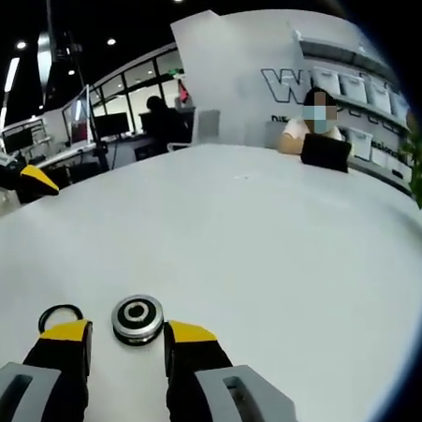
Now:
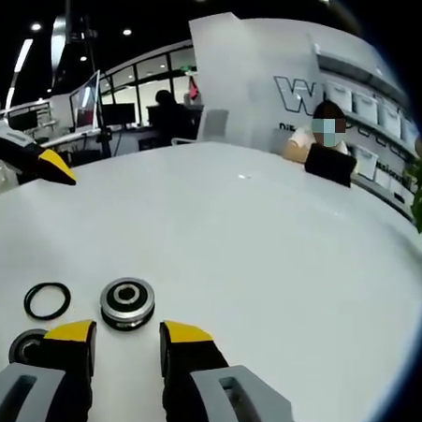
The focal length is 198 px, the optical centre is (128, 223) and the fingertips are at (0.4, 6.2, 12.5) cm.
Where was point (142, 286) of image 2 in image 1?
[151, 303]
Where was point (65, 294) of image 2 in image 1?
[77, 315]
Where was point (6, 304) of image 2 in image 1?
[20, 327]
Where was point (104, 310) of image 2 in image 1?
[116, 328]
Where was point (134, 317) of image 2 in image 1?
[145, 333]
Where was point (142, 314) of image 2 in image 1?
[152, 329]
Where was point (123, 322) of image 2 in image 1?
[134, 338]
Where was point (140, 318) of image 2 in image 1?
[150, 333]
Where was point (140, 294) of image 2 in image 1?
[149, 310]
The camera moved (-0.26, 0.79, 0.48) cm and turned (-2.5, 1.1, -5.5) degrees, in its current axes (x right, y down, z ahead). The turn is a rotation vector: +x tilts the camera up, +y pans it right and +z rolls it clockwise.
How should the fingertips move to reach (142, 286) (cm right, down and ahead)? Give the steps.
Match in image 1: (151, 303)
Lens distortion: small
Without the rotation = (151, 303) rotated by (2.5, -1.1, 5.5) degrees = (140, 295)
Parallax in y = 295 - 286 = 9 px, too small to triangulate
Depth by eye: about 15.2 cm
Right of the camera: about 1.1 cm
Down from the camera: about 5.0 cm
Offset = (right, down, depth) - fingertips = (1.1, 5.0, 15.2) - (0.4, 6.2, 12.5) = (0.7, -1.2, 2.7) cm
Between the fingers? no
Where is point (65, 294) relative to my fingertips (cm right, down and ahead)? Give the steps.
Match in image 1: (77, 315)
Lens distortion: too large to triangulate
Depth by eye: about 17.1 cm
Right of the camera: about -5.8 cm
Down from the camera: about 6.6 cm
Offset = (right, down, depth) - fingertips = (-5.8, 6.6, 17.1) - (0.4, 6.2, 12.5) = (-6.2, 0.4, 4.6) cm
Between the fingers? no
